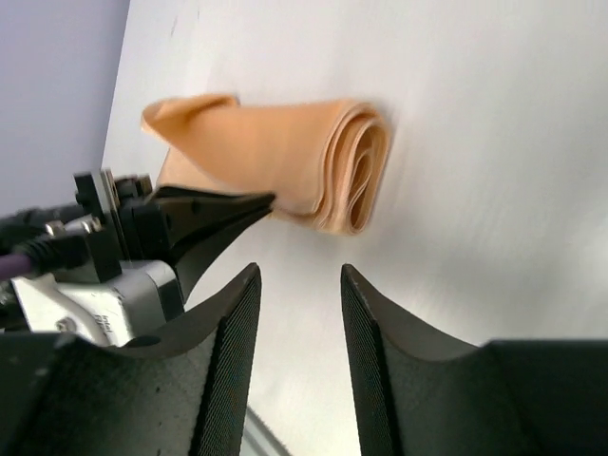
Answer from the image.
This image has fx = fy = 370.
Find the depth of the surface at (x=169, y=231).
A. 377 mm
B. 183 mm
B
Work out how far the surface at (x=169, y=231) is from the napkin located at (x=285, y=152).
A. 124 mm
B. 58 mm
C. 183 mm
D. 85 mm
A
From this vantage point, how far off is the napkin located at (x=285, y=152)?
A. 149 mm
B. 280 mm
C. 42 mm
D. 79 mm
B
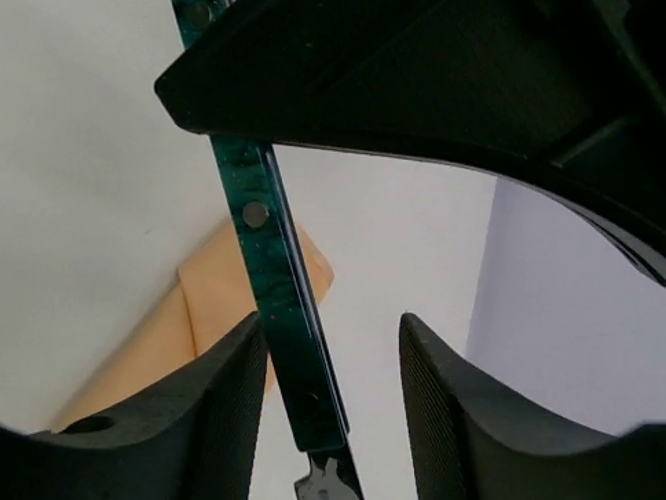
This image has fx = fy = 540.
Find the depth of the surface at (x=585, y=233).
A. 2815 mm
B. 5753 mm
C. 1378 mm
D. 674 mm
D
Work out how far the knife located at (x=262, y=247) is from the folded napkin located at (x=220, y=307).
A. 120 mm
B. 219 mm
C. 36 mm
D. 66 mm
B
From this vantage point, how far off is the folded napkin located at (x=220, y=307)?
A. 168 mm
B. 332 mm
B
